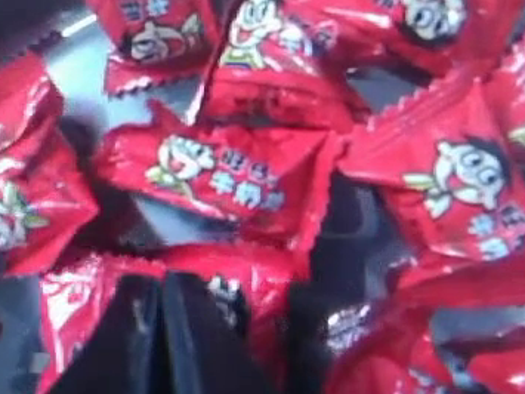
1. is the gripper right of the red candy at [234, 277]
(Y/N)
N
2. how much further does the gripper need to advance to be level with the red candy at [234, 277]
about 0.5 cm
